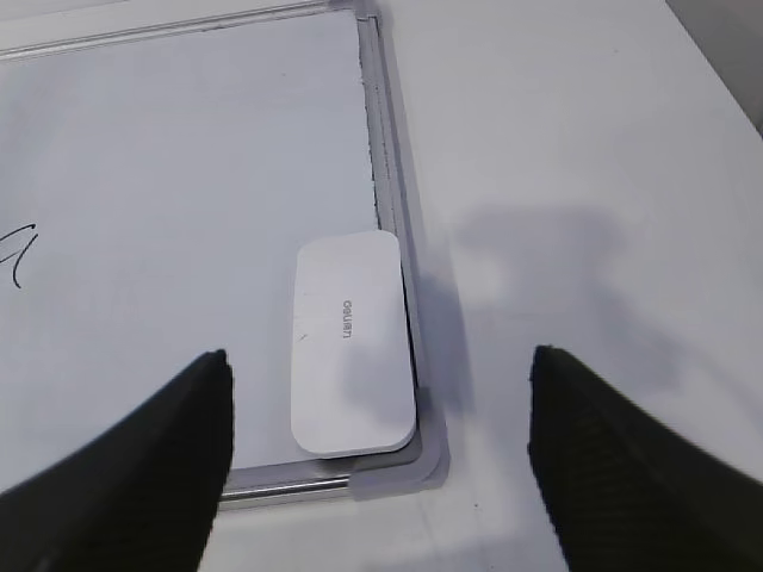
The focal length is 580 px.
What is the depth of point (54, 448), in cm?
32.3
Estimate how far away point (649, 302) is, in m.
0.35
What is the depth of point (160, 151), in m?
0.46
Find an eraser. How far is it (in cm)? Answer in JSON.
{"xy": [353, 341], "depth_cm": 30.1}
